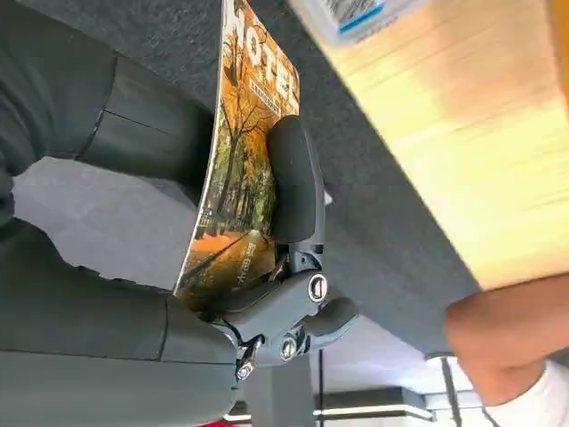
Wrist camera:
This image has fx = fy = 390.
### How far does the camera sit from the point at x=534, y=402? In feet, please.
Roughly 1.6 feet.

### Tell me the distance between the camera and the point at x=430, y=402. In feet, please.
17.4 feet from the camera.

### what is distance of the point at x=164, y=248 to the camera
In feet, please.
6.5 feet from the camera.

